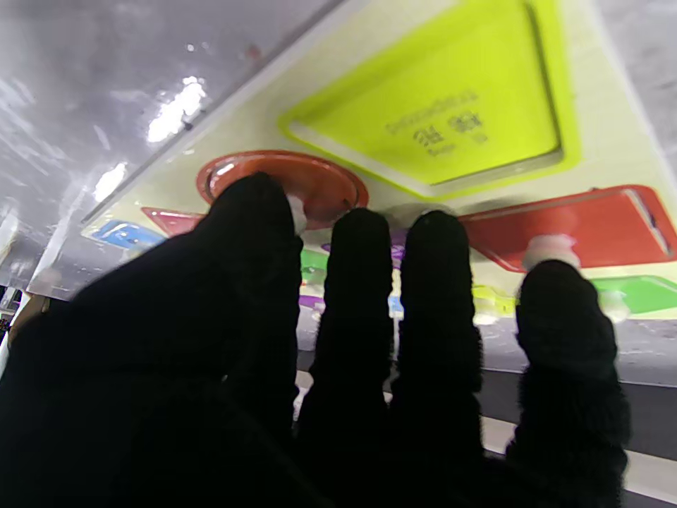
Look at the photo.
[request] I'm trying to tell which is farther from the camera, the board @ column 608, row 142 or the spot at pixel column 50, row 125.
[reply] the spot at pixel column 50, row 125
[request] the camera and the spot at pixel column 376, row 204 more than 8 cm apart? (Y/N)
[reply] Y
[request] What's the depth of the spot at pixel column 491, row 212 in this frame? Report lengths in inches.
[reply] 4 in
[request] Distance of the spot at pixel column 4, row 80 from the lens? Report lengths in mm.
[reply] 89 mm
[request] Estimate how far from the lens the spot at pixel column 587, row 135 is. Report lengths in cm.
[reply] 8 cm
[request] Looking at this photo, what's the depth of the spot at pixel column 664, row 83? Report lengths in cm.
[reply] 6 cm
